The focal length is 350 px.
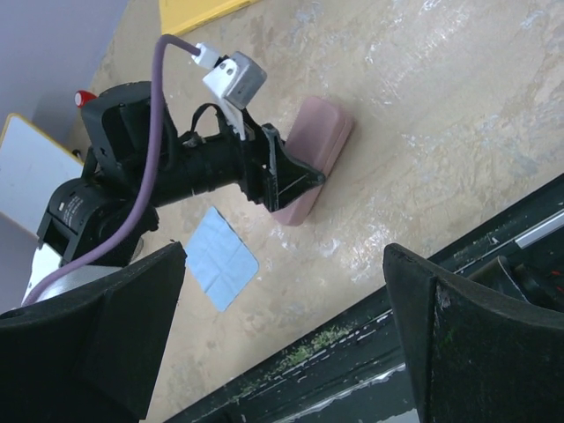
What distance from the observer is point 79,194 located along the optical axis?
29.7 centimetres

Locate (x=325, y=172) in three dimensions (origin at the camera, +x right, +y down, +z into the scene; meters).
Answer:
(0.049, -0.057, 0.446)

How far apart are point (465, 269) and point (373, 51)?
27.5cm

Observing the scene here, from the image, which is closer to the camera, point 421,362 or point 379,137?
point 421,362

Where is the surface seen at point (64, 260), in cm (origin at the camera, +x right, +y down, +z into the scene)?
(-18.8, 3.7, 28.8)

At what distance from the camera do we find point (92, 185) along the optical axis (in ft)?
1.000

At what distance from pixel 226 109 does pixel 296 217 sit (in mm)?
185

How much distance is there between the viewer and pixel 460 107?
1.204ft

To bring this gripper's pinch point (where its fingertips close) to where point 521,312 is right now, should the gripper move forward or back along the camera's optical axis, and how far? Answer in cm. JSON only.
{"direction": "back", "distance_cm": 7.2}

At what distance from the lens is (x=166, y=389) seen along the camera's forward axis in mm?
722

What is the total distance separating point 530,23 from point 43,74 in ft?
2.723

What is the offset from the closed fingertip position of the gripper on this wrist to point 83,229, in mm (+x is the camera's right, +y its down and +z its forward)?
(-164, -5, 128)

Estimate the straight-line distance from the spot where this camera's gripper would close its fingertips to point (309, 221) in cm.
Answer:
33.7

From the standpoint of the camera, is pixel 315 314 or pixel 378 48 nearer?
pixel 378 48

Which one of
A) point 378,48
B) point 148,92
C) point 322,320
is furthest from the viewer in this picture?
point 322,320

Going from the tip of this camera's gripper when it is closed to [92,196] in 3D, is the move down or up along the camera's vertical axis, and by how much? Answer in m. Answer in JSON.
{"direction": "up", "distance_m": 0.033}

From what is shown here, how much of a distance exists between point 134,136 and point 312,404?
439 mm

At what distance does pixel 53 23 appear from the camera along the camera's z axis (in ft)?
2.076

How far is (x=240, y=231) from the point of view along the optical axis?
55.8 centimetres

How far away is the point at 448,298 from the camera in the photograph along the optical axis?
0.311ft

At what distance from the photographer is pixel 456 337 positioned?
9.0 centimetres

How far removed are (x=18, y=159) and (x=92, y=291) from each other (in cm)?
84.7

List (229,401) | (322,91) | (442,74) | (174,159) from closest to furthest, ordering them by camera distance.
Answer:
(174,159)
(442,74)
(322,91)
(229,401)

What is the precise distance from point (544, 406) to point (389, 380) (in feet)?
1.370

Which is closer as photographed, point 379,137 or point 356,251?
point 379,137

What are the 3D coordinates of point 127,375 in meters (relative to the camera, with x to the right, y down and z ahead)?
(-0.046, 0.046, 0.099)

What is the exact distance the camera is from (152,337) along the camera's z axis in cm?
11.6
